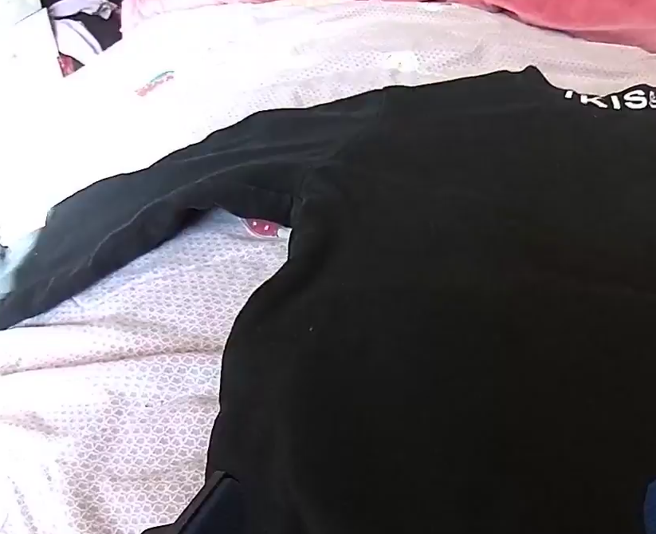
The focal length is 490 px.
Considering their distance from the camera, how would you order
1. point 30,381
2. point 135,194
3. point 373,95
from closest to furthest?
point 30,381, point 135,194, point 373,95

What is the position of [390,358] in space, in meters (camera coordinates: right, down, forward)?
(0.024, 0.035, 0.186)

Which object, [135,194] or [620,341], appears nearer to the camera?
[620,341]

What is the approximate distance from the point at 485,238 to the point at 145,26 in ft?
2.860

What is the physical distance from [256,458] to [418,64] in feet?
1.293

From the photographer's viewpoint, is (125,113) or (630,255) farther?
(125,113)

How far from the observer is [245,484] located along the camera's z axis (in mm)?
161

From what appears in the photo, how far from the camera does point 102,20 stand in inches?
58.41

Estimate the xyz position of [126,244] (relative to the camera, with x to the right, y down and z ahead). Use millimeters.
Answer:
(-116, -16, 266)

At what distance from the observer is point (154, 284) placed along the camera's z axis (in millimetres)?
261

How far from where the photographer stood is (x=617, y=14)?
18.01 inches

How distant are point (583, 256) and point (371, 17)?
1.493ft

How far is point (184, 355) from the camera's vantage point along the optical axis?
0.216 meters

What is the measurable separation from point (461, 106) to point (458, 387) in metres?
0.247

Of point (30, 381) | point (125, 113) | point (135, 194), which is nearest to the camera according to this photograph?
point (30, 381)

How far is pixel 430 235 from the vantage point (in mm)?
249

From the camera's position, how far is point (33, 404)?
8.41 inches

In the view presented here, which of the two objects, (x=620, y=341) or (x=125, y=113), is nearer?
(x=620, y=341)

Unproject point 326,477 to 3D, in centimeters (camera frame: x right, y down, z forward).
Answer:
(-0.3, 7.0, 15.5)

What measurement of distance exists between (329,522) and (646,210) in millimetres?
242

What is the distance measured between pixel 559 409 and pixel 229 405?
0.411 feet

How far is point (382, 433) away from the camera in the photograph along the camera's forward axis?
165 millimetres

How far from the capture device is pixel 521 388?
17.2 cm
